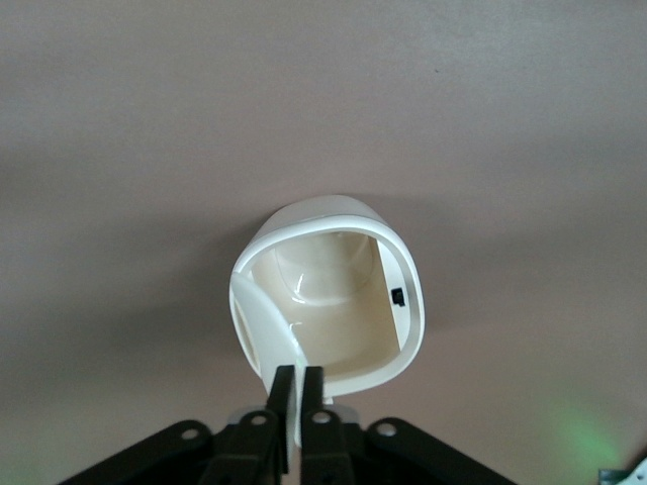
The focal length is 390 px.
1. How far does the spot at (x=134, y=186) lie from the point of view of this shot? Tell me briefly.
Around 369 mm.
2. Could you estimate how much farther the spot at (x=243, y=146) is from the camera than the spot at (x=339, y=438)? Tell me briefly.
I'd say 263 mm.
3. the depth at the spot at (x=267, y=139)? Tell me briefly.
360 mm or so.
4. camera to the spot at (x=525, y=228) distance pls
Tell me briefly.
390 mm from the camera.
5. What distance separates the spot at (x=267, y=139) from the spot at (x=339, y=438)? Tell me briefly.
Close to 305 mm.
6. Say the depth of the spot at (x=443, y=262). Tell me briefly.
398 mm from the camera.
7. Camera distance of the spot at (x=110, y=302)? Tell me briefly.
It's roughly 403 mm from the lens.
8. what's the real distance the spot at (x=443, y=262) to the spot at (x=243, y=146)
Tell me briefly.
Looks like 228 mm.
